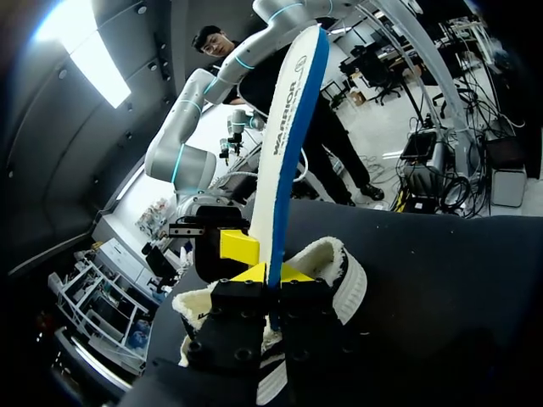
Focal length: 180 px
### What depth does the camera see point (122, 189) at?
approximately 352.5 cm

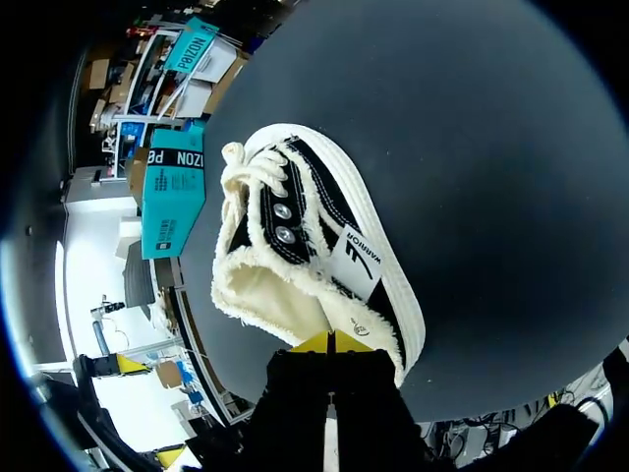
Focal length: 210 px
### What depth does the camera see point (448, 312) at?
approximately 13.0 cm

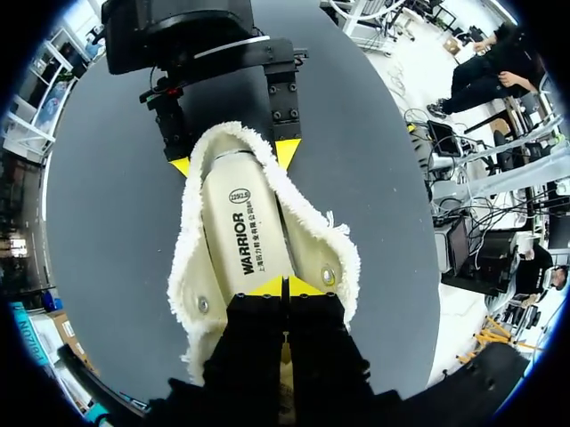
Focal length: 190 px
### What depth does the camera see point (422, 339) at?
approximately 17.4 cm

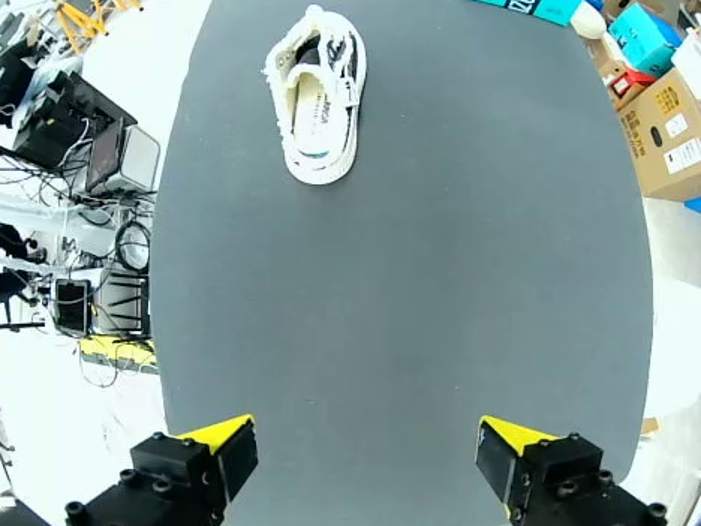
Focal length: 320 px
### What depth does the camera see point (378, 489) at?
approximately 29.4 cm

